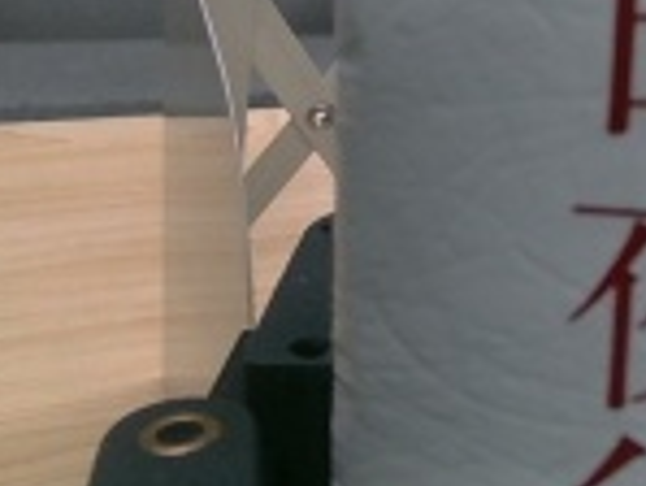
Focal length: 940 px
- So how far away from us is the spot at (x=19, y=314) in this picture? Tell me briefly.
- Estimated at 0.351 metres.
- Does the camera see the spot at (x=383, y=483) from a shorter distance than the spot at (x=318, y=128)? Answer yes or no.
- Yes.
- how far away is the spot at (x=149, y=440) from the camera in this shot
Tell me briefly.
- The spot at (x=149, y=440) sits about 0.078 metres away.
- Which is nearer to us in this shot, the spot at (x=405, y=436) or the spot at (x=123, y=136)? Tell me briefly.
- The closer one is the spot at (x=405, y=436).
- Depth reading at the spot at (x=71, y=462)? Tell me briefly.
- 0.307 metres from the camera.
- Calculate the distance from the spot at (x=71, y=462) to the spot at (x=123, y=136). Tell me briefly.
- Straight line: 0.177 metres.
- Between the spot at (x=405, y=436) and the spot at (x=383, y=483), what's the distance? Tell me briefly.
- Around 0.004 metres.
- Estimate the real-world distance between the spot at (x=318, y=128) and the spot at (x=19, y=314). Tell me briefly.
- ~0.134 metres
